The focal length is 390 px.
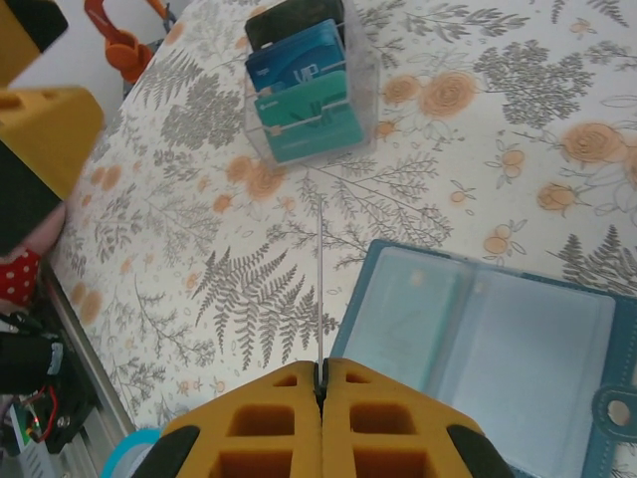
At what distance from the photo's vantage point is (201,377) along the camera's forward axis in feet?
1.081

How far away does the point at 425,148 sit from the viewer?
29.3 cm

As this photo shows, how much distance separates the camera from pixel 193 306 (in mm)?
364

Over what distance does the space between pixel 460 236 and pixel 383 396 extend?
20.4 cm

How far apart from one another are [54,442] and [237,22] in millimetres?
518

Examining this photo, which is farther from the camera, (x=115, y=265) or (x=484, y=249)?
(x=115, y=265)

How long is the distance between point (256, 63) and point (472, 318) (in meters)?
0.268

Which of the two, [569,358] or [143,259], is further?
[143,259]

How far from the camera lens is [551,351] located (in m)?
0.204

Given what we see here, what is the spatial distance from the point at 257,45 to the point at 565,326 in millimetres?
320

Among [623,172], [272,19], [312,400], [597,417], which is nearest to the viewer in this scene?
[312,400]

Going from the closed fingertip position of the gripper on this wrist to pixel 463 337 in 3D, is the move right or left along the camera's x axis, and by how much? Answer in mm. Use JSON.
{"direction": "right", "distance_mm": 84}

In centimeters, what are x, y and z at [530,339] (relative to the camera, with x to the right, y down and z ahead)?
(11.4, 5.4, 21.0)

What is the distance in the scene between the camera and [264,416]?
0.071 metres

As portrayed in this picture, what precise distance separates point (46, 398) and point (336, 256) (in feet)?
1.186

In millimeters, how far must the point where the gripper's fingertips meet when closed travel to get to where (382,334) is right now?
168

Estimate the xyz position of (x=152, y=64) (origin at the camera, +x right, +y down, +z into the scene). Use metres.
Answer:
(-0.252, -0.263, 0.589)

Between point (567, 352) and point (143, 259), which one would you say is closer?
point (567, 352)

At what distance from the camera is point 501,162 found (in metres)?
0.260

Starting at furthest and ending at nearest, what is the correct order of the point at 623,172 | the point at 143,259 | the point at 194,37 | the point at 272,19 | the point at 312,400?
1. the point at 194,37
2. the point at 143,259
3. the point at 272,19
4. the point at 623,172
5. the point at 312,400

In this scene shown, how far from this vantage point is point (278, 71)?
333 mm

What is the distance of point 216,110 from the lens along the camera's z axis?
17.93 inches

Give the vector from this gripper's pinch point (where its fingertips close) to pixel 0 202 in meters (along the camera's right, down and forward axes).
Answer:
(-0.113, -0.047, 0.044)

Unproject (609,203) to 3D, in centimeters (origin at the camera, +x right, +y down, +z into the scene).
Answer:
(16.4, -1.9, 21.9)

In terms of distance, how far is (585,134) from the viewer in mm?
238

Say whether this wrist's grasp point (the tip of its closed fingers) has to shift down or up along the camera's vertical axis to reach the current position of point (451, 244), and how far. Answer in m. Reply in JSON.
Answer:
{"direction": "up", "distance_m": 0.030}

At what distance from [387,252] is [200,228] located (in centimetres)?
21.0
